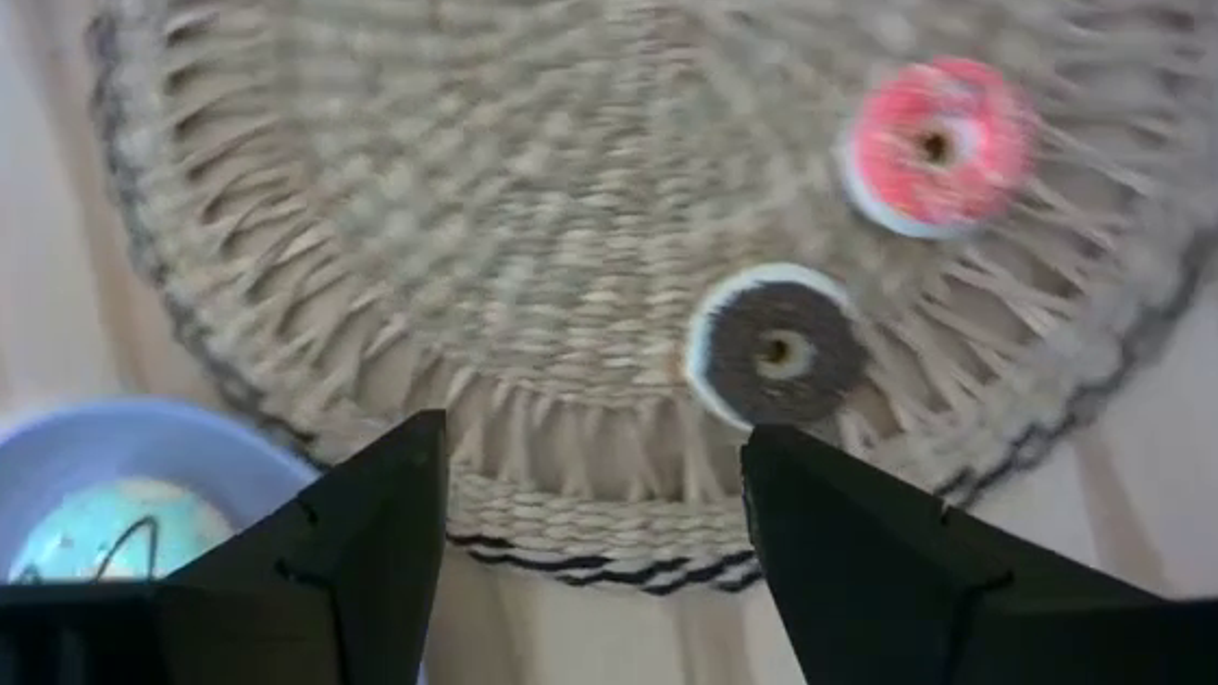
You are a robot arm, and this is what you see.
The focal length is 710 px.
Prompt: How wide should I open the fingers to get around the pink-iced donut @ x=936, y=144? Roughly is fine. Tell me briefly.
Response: Width-wise, the pink-iced donut @ x=936, y=144 comes in at 5 cm.

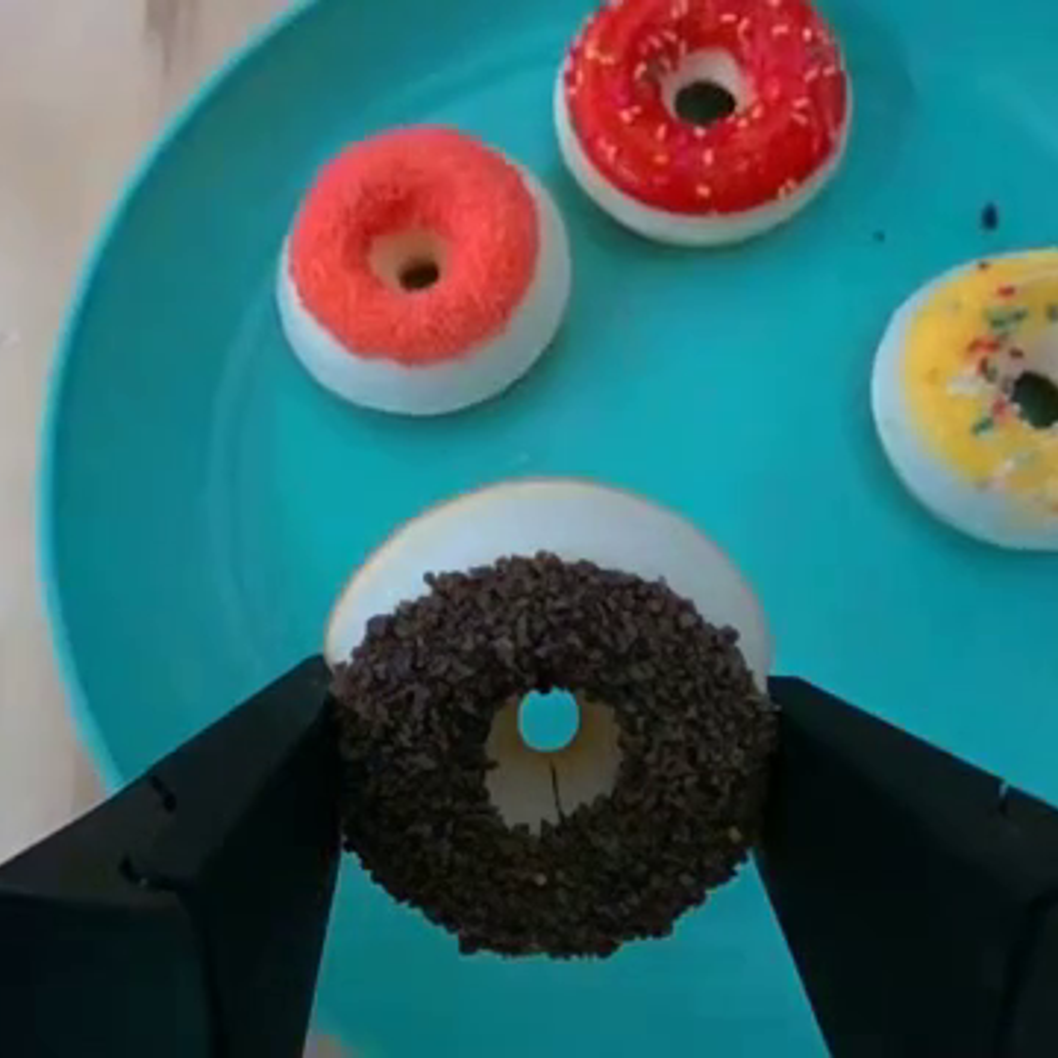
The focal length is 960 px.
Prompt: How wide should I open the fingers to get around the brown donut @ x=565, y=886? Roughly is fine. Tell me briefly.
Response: Width-wise, the brown donut @ x=565, y=886 comes in at 4 cm.

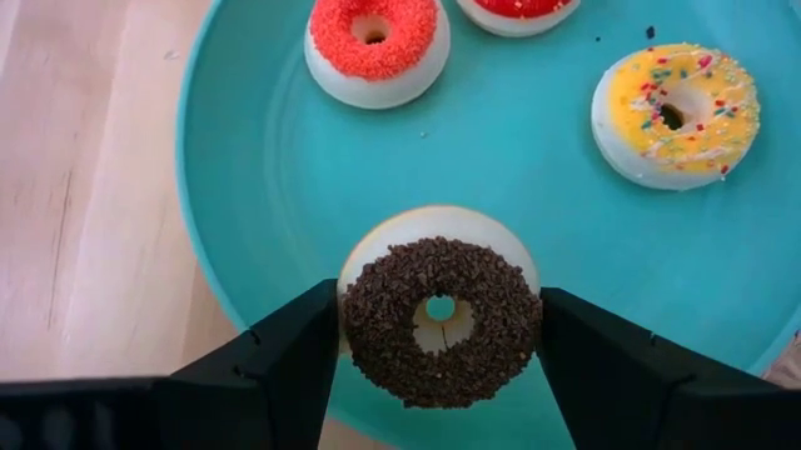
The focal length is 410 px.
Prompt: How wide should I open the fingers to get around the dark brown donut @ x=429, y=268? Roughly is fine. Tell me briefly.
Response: Width-wise, the dark brown donut @ x=429, y=268 comes in at 4 cm.

